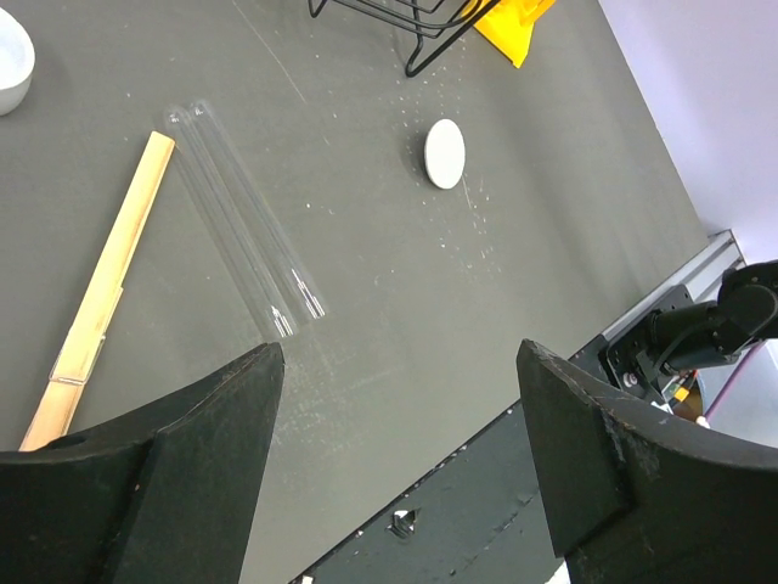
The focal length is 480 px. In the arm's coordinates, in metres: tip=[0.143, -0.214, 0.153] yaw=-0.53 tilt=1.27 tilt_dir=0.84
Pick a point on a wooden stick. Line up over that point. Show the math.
Wooden stick: at (71, 371)
Going straight down, the gripper lands at: (258, 400)
Gap right in the image ~ -0.089 m
Gap up in the image ~ 0.003 m
Image right, in the arm's axes = (cos(yaw), sin(yaw)) = (cos(-0.53), sin(-0.53)) = (0.863, -0.506)
Image up, in the arm's axes = (-sin(yaw), cos(yaw)) = (0.506, 0.863)
Move = gap right * image right + gap up * image up = -0.089 * (0.863, -0.506) + 0.003 * (0.506, 0.863) = (-0.075, 0.048) m
Target = tip + move = (0.143, -0.214) + (-0.075, 0.048) = (0.068, -0.166) m
Distance to move = sqrt((-0.075)**2 + 0.048**2) = 0.089 m
Already lined up (within 0.02 m)? 0.089 >= 0.02, so no
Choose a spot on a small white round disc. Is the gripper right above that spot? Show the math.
Small white round disc: at (444, 149)
Going straight down, the gripper lands at: (258, 400)
Gap right in the image ~ 0.120 m
Gap up in the image ~ 0.200 m
Image right, in the arm's axes = (cos(yaw), sin(yaw)) = (cos(-0.53), sin(-0.53)) = (0.863, -0.506)
Image up, in the arm's axes = (-sin(yaw), cos(yaw)) = (0.506, 0.863)
Move = gap right * image right + gap up * image up = 0.120 * (0.863, -0.506) + 0.200 * (0.506, 0.863) = (0.205, 0.112) m
Target = tip + move = (0.143, -0.214) + (0.205, 0.112) = (0.348, -0.102) m
Distance to move = sqrt(0.205**2 + 0.112**2) = 0.234 m
Lined up (within 0.02 m)? 0.234 >= 0.02, so no
